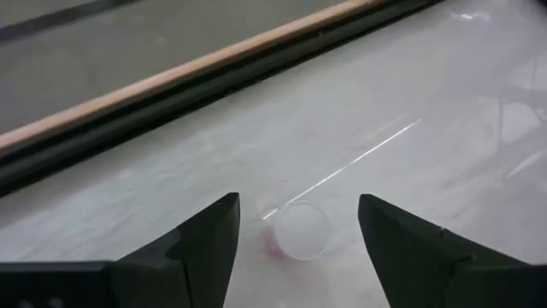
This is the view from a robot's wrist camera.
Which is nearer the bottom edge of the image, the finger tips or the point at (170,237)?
The point at (170,237) is nearer the bottom of the image than the finger tips.

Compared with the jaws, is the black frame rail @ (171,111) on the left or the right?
Looks like left.

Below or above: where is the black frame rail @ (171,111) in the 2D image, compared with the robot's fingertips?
The black frame rail @ (171,111) appears above the robot's fingertips in the 2D image.

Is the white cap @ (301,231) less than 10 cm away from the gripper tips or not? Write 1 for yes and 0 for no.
1

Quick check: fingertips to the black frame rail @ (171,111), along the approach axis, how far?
0.103 m in the pointing direction.

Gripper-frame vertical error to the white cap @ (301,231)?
Move the gripper 0.054 m down.

